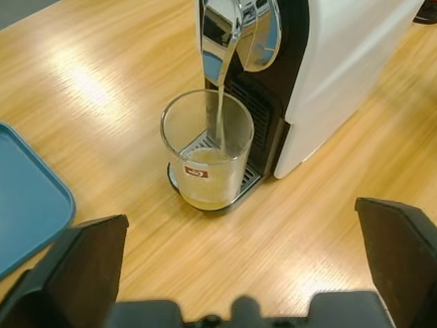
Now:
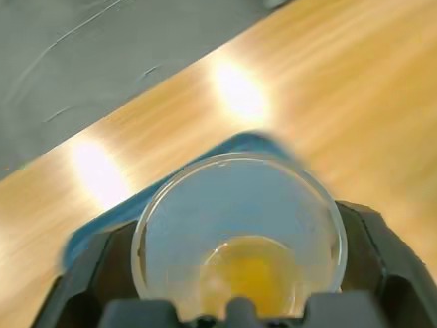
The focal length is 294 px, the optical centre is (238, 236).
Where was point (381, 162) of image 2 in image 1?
[98, 143]
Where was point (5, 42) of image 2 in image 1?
out of view
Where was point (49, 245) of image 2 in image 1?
out of view
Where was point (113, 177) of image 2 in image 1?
out of view
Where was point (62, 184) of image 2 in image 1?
out of view
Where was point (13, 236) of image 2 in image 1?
out of view
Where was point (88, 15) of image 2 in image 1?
out of view
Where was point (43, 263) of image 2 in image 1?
out of view
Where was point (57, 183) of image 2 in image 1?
out of view
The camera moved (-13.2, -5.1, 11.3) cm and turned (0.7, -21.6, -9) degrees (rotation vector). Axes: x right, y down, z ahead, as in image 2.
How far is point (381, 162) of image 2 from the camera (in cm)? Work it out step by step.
Same point in image 1: (98, 143)
Lens distortion: small
Without the rotation = (98, 143) rotated by (-0.7, 21.6, 9) degrees = (232, 144)
Shift in x = 232 - 381 = -149 px
Pixels from centre = 232 - 238 = -6 px
Depth = (focal length × move right - pixels from centre × move ahead) / shift = (294 × (-13.2) - (-6) × 11.3) / (-149) = (-3880.8 - (-67.8)) / (-149) = -3813 / (-149) = 25.6 cm
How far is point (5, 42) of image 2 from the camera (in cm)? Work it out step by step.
Same point in image 1: out of view, so can't triangulate
Estimated depth ≈ 194.6 cm
